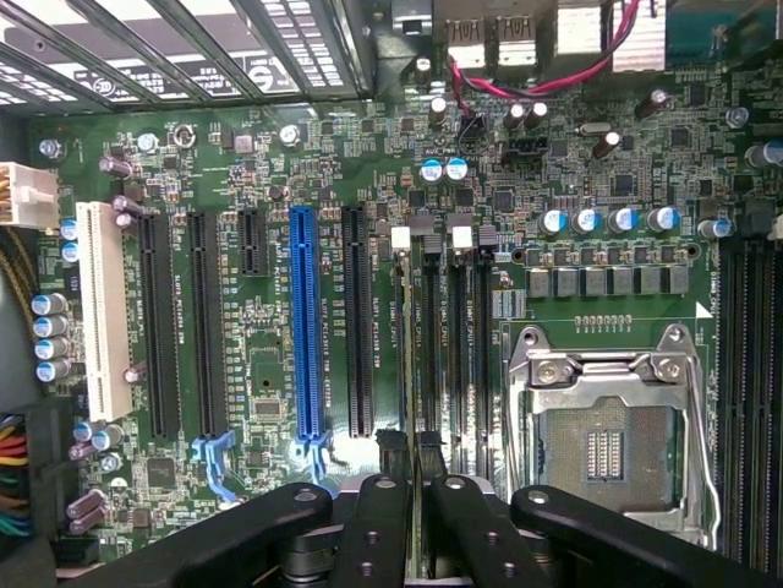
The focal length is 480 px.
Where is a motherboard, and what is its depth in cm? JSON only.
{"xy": [322, 294], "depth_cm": 19.4}
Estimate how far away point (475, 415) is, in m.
0.19
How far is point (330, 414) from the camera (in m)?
0.20
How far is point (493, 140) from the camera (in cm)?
18.6
